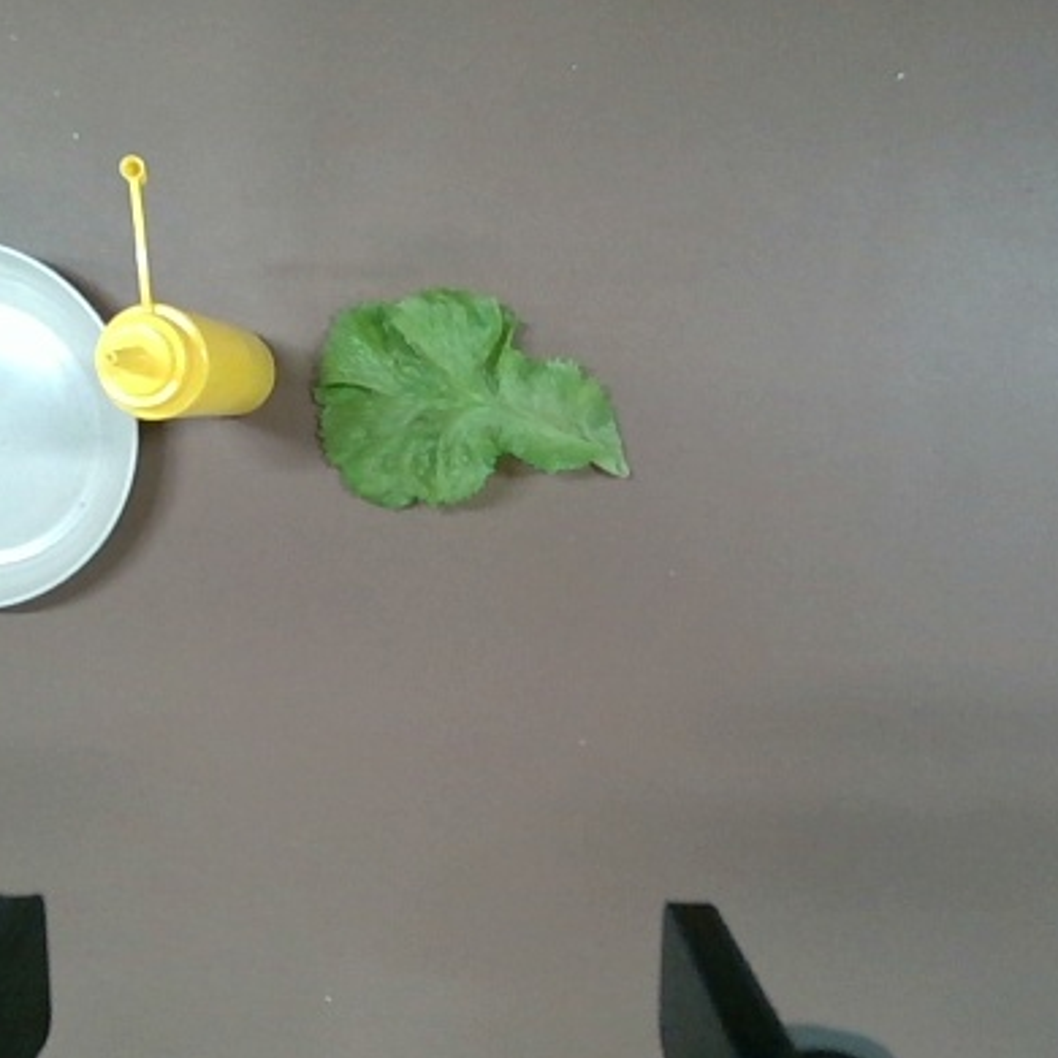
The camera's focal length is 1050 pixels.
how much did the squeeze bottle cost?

can't tell from the photo

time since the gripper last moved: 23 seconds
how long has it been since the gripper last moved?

23 seconds

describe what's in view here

a green leaf lies on a plain brownish-grey surface, with a yellow squeeze bottle to its left. part of a pale, shiny round dish shows at the left edge, and dark gripper fingers poke in at the bottom.

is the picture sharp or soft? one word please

soft

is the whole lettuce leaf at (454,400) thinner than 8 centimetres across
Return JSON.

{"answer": false}

